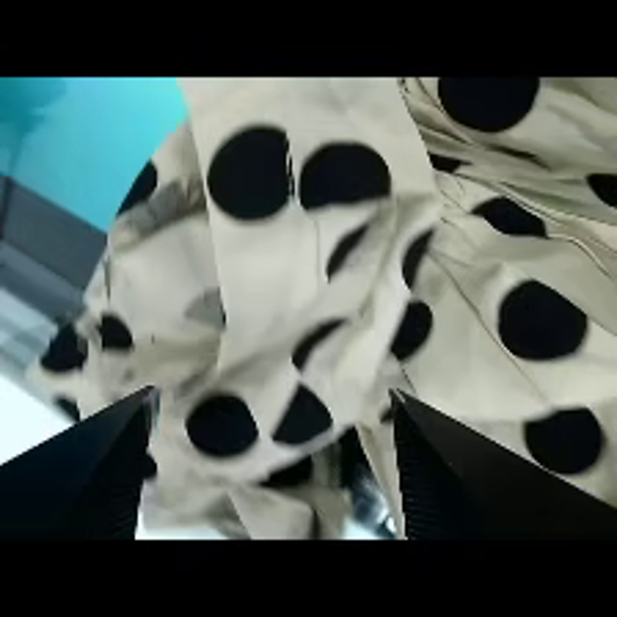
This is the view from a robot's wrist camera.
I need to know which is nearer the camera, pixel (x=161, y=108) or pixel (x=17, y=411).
Pixel (x=161, y=108), by the look of it.
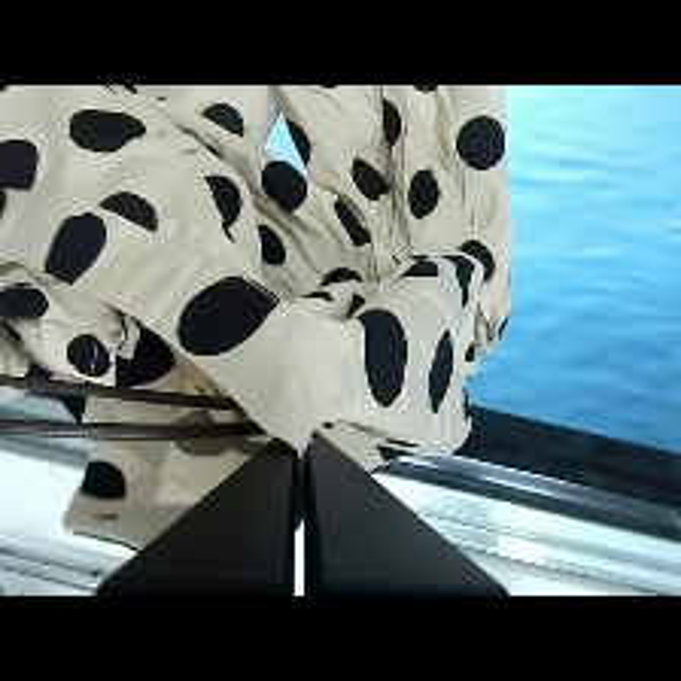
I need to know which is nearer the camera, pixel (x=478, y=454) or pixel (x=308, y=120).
Pixel (x=308, y=120), by the look of it.
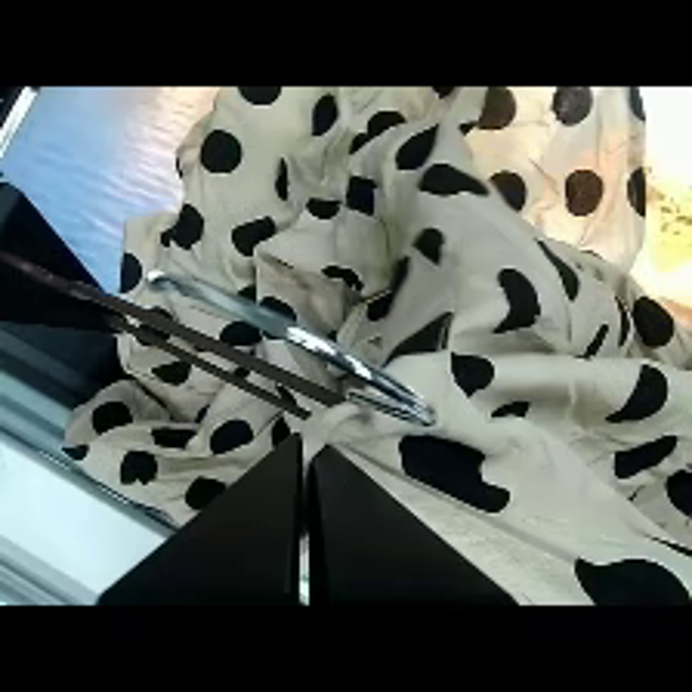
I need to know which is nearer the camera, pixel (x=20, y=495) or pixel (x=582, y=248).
Pixel (x=582, y=248), by the look of it.
